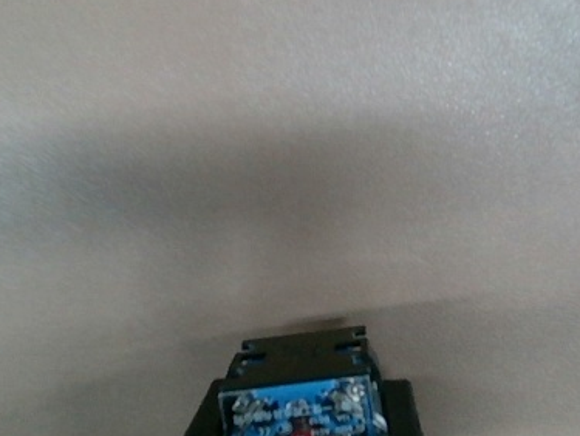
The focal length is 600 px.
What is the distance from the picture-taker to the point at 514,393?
0.533 ft

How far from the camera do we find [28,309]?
17.5 cm

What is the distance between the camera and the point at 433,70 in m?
0.15

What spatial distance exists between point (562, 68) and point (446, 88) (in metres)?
0.03

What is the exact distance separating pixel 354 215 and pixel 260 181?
27 mm

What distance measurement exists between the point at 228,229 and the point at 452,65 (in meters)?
0.07

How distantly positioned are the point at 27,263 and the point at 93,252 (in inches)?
0.75

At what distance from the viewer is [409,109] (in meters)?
0.15

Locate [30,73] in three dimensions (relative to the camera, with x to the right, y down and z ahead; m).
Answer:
(-0.068, -0.038, 0.164)

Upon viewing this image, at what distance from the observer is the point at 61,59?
0.16 meters

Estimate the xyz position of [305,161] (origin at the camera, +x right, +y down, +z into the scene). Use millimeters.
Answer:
(4, -15, 159)

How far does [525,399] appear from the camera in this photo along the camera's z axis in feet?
0.53

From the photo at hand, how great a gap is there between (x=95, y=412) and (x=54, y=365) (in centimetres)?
1.7

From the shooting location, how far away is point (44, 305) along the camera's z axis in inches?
6.87

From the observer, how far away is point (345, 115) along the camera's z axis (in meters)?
0.15

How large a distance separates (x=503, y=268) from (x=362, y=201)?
0.04m

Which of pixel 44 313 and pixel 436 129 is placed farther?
pixel 44 313

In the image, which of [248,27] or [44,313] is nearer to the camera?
[248,27]

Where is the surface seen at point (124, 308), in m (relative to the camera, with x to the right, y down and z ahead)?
(-0.045, 0.025, 0.172)

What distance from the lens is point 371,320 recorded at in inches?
6.45
